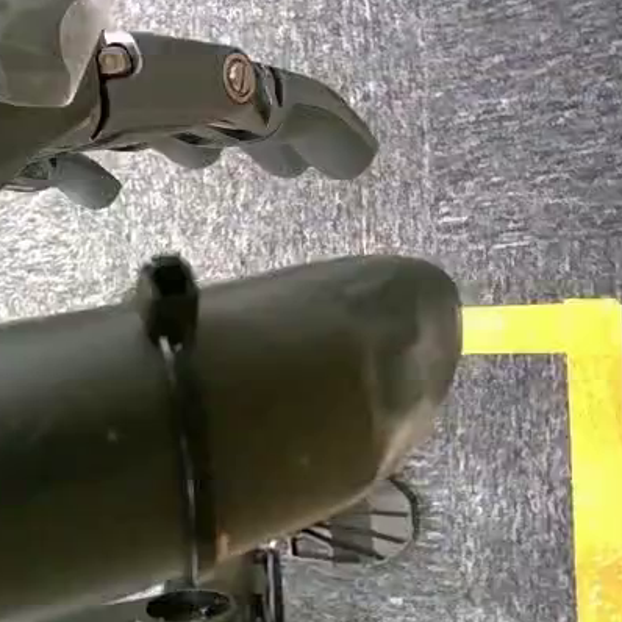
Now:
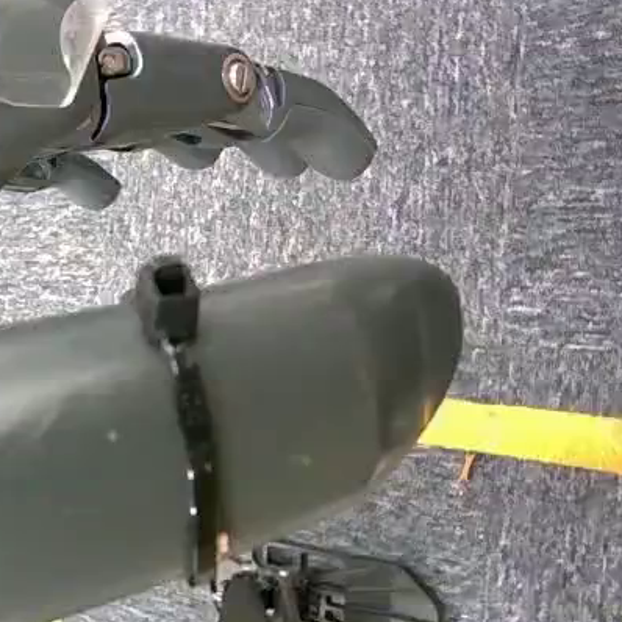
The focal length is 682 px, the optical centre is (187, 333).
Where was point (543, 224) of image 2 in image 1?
[459, 139]
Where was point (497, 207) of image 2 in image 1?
[418, 130]
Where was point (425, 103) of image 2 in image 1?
[344, 45]
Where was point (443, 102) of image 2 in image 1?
[359, 41]
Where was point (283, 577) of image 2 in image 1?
hidden
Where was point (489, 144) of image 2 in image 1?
[404, 74]
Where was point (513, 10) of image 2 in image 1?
out of view
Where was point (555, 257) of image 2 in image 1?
[474, 167]
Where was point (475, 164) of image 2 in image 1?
[395, 94]
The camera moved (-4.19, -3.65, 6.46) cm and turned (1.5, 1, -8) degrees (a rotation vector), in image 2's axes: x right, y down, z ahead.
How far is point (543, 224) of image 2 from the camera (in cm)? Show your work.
Same point in image 1: (459, 139)
Lens distortion: small
Corrected for the turn = (459, 139) rotated by (-1.5, -1, 8) degrees = (466, 198)
Disparity in x = 466 − 543 = -77 px
Pixels from centre = 466 − 187 = 279 px
Depth = (focal length × move right − pixels from centre × move ahead) ÷ disparity = (682 × (-4.19) − 279 × 6.46) ÷ (-77) = (-2857.58 − 1802.34) ÷ (-77) = -4659.92 ÷ (-77) = 60.5 cm
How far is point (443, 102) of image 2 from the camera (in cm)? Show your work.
Same point in image 1: (359, 41)
Lens distortion: small
Corrected for the turn = (359, 41) rotated by (-1.5, -1, 8) degrees = (382, 89)
Disparity in x = 382 − 443 = -61 px
Pixels from centre = 382 − 187 = 195 px
Depth = (focal length × move right − pixels from centre × move ahead) ÷ disparity = (682 × (-4.19) − 195 × 6.46) ÷ (-61) = (-2857.58 − 1259.7) ÷ (-61) = -4117.28 ÷ (-61) = 67.5 cm
